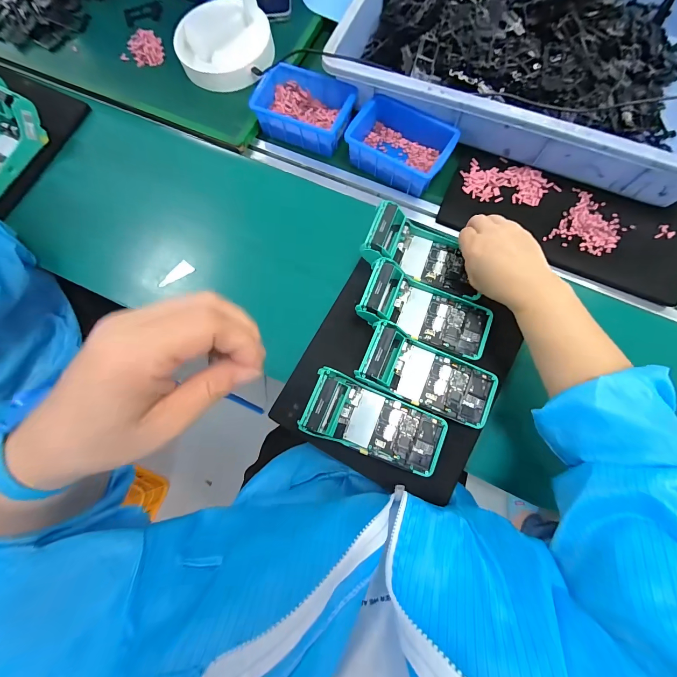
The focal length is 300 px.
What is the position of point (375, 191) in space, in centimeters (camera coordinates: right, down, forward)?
(5.9, -23.3, 47.6)

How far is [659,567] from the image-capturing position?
203 millimetres

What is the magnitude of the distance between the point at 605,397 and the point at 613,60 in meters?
0.50

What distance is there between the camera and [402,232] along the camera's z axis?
1.329 feet

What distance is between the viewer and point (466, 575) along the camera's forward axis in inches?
8.74

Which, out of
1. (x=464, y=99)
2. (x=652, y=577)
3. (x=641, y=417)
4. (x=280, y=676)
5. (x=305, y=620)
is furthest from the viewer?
(x=464, y=99)

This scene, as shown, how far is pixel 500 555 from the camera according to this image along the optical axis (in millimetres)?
241

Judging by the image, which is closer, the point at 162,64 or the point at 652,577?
the point at 652,577

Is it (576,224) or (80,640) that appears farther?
(576,224)

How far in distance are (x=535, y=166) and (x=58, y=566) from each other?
0.66 metres

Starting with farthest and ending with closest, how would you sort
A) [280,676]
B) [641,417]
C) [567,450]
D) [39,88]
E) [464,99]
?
[39,88] > [464,99] > [567,450] > [641,417] > [280,676]

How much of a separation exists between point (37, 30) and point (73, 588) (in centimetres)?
84.4

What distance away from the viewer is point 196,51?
48.8cm

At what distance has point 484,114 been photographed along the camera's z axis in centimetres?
40.2

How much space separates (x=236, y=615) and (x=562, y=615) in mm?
213

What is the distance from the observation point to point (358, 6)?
1.465 feet

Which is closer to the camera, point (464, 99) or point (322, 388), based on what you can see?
point (322, 388)

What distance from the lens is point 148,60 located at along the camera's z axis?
0.50 metres

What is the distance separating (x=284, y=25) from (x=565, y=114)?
479 mm

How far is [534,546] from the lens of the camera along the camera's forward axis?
0.25 m

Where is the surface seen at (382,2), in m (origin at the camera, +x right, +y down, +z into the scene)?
(0.071, -0.540, 0.482)

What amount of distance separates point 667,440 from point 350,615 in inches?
11.00

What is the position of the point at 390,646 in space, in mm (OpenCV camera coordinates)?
(32, 187, 182)
